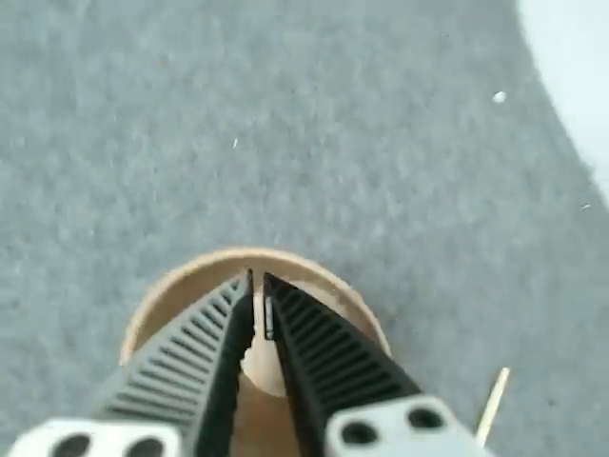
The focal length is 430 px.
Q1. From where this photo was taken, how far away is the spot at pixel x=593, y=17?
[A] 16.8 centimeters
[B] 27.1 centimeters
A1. [B] 27.1 centimeters

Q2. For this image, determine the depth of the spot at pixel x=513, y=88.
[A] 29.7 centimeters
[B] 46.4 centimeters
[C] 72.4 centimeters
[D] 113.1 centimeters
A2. [A] 29.7 centimeters

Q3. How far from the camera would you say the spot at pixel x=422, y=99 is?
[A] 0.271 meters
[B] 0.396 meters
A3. [A] 0.271 meters

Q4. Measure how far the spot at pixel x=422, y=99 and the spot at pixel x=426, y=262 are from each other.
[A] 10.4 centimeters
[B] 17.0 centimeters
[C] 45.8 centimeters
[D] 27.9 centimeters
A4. [A] 10.4 centimeters

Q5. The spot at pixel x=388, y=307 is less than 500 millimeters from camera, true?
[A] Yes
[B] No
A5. [A] Yes

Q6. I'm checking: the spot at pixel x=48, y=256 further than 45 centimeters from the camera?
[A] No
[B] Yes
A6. [A] No

